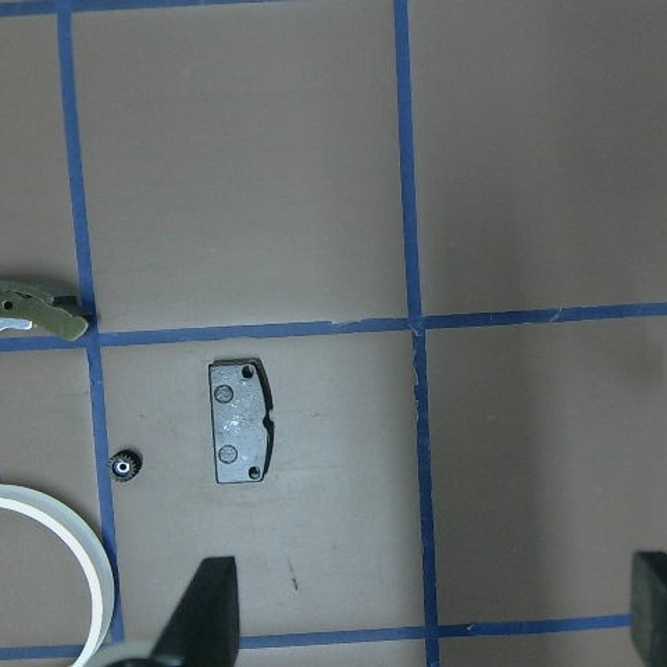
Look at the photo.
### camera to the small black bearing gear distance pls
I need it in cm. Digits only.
47.9

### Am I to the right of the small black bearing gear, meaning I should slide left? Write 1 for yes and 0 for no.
1

